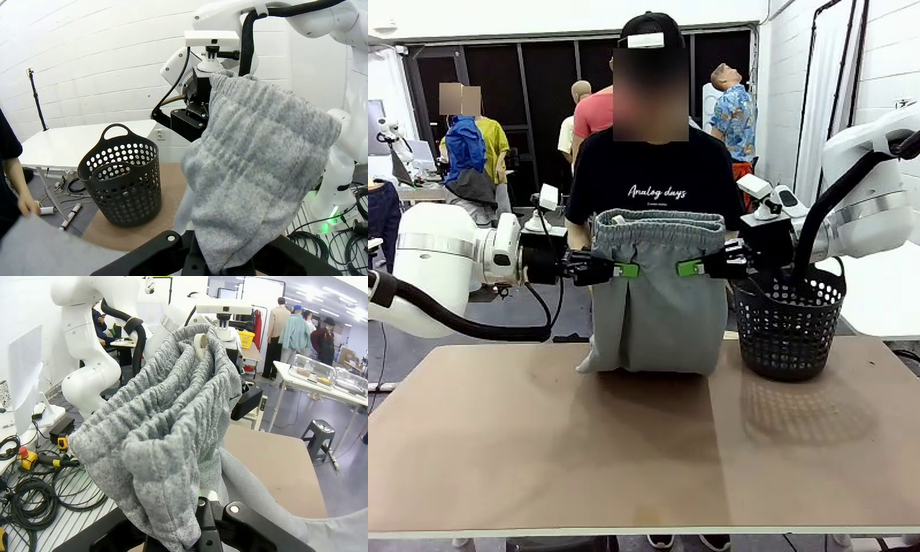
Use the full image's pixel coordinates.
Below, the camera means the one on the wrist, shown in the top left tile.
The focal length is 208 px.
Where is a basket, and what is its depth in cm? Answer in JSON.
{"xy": [120, 181], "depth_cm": 46.1}
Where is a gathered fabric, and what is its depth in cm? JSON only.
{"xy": [253, 166], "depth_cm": 7.7}
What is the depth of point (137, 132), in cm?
121.0
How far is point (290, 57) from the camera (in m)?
1.36
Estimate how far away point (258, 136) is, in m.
0.07
